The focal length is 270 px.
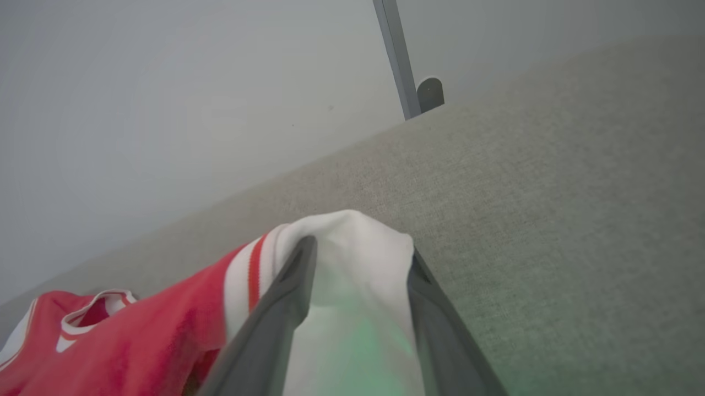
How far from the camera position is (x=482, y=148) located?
22.7 cm

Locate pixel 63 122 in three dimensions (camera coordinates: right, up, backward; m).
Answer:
(-0.372, 0.098, -0.338)

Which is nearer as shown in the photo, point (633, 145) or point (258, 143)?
point (633, 145)

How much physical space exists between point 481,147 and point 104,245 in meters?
0.632

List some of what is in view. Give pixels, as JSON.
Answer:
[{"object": "white sleeve", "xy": [352, 275]}, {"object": "grey post", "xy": [397, 54]}]

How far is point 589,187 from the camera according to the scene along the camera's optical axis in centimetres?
17.4

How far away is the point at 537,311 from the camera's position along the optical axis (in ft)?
0.455

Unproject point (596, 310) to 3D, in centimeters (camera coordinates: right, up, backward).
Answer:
(12.1, -5.6, -13.1)

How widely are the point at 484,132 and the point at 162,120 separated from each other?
0.394 m

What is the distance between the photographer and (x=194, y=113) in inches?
14.37

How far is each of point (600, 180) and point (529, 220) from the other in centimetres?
5.6

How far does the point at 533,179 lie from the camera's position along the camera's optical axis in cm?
19.1

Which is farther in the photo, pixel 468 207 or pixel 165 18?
pixel 165 18

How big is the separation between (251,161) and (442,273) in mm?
356

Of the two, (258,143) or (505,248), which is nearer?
(505,248)

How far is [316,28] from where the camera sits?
1.069 ft

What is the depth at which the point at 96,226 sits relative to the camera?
46.0 centimetres

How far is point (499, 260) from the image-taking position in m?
0.161
